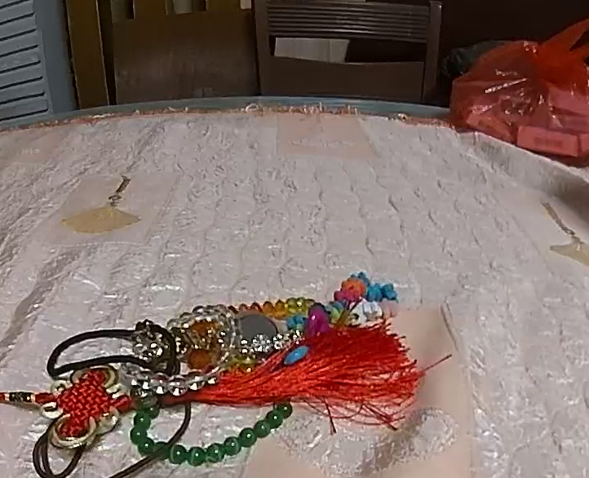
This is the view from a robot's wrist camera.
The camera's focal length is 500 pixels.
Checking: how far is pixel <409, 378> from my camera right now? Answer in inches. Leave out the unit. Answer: 8.7
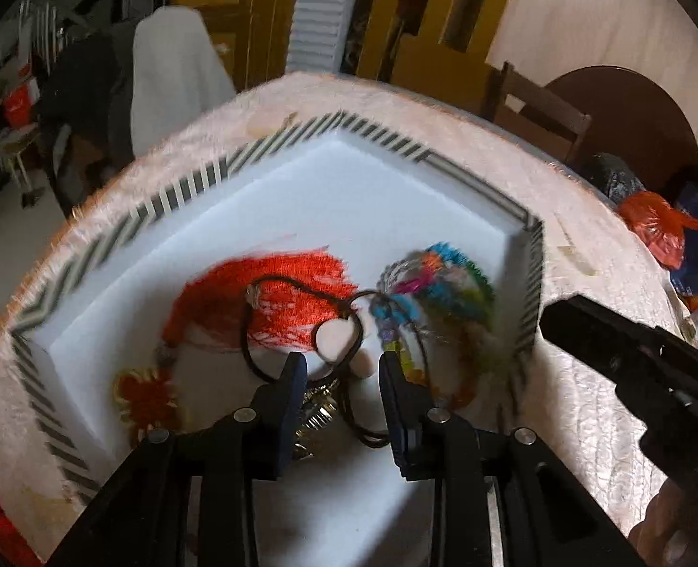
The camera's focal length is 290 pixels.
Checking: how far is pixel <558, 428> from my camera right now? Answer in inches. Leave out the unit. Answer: 5.6
